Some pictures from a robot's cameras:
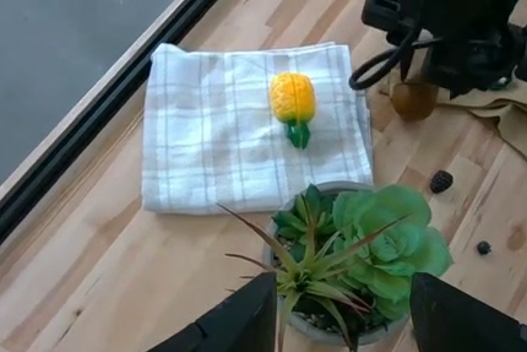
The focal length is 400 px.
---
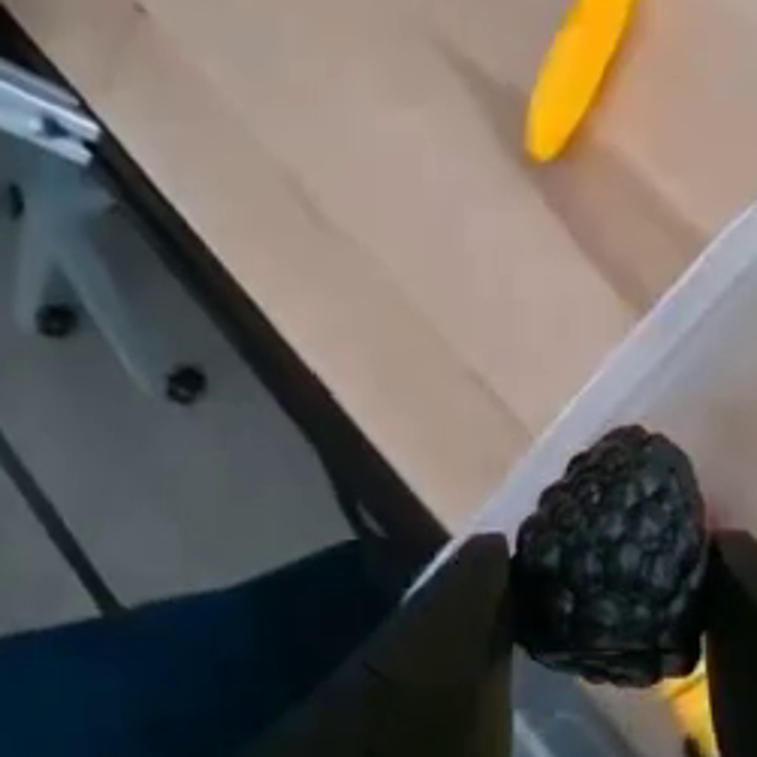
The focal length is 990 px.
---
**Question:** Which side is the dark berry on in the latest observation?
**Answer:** Right

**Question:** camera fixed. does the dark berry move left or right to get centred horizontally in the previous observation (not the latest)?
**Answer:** Left

